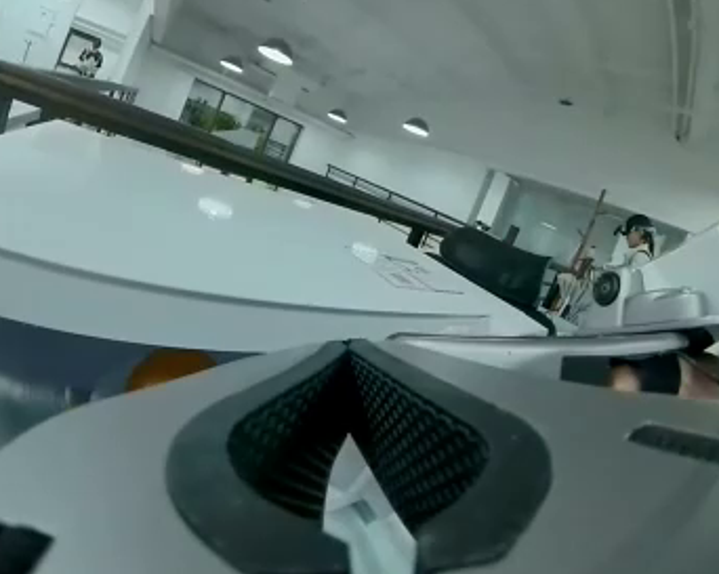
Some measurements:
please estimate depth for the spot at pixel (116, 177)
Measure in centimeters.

about 16.6 centimeters

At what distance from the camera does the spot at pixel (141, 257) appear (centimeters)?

about 10.9 centimeters

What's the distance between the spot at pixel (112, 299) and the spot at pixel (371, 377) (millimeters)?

about 92 millimeters

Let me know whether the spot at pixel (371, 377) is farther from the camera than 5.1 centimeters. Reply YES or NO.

YES

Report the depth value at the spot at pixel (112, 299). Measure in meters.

about 0.095 meters

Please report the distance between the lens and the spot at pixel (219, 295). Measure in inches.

about 4.6 inches

